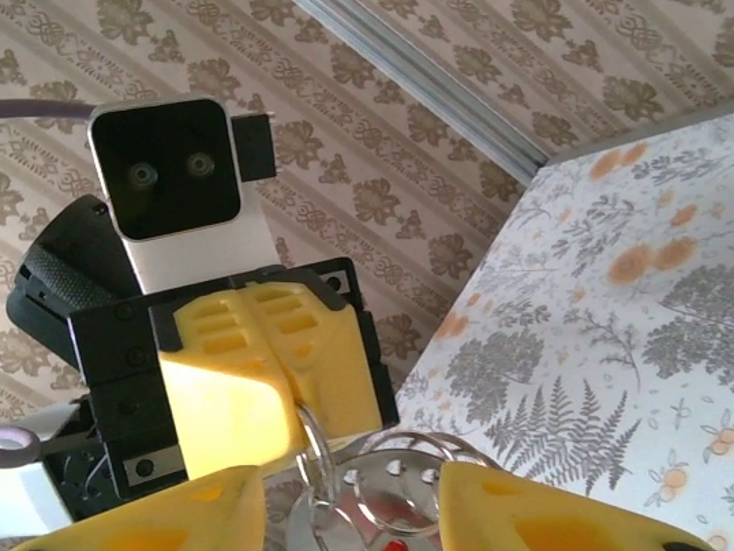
Along the camera's viewing axis, the spot at (203, 198) is 177mm out.
Of the floral table @ (669, 299) and the spot at (17, 502), the lower depth value goes to the spot at (17, 502).
Of the spot at (355, 179) and the spot at (180, 542), the lower depth value goes to the spot at (180, 542).
Looking at the spot at (570, 535) and the spot at (150, 353), the camera sits closer to the spot at (570, 535).
The distance of the spot at (203, 198) from the floral table @ (669, 299) is about 354mm.
In camera coordinates, the spot at (710, 25) has a depth of 458mm.
